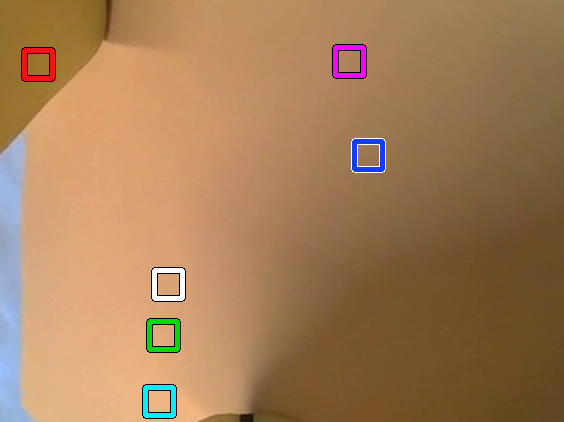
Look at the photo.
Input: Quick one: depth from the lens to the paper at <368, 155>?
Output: 6.8 centimeters
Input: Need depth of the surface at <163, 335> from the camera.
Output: 10.2 centimeters
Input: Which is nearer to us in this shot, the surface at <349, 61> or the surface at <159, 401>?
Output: The surface at <349, 61>
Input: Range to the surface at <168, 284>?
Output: 9.7 centimeters
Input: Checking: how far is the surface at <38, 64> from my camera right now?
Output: 7.4 centimeters
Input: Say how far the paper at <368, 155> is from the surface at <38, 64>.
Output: 4.3 centimeters
